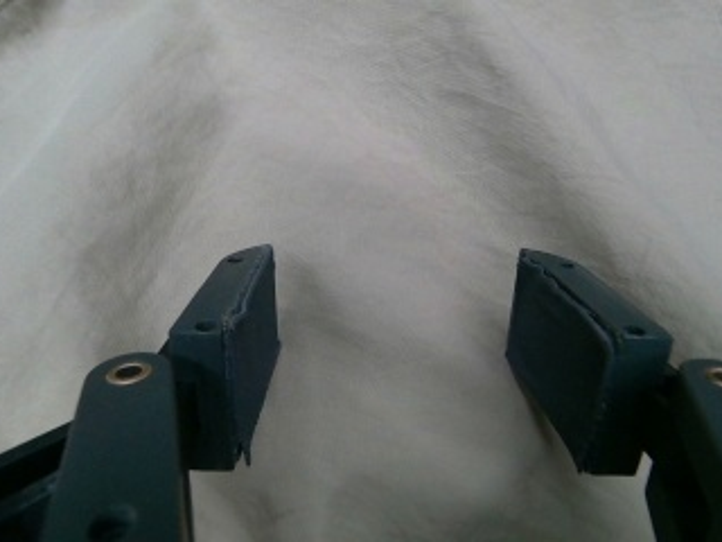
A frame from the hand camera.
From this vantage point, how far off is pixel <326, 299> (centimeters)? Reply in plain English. Pixel <326, 299> has a depth from the camera of 14.0cm.
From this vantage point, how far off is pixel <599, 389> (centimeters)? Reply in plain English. Pixel <599, 389> has a depth from the camera of 7.7cm.
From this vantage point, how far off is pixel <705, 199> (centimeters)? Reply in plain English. Pixel <705, 199> has a depth from the camera of 14.9cm.
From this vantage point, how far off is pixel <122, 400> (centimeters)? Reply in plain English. Pixel <122, 400> has a depth from the camera of 6.5cm.
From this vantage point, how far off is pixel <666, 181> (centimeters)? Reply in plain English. Pixel <666, 181> has a depth from the camera of 15.1cm.
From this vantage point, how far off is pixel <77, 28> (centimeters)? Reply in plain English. Pixel <77, 28> has a depth from the camera of 17.4cm.
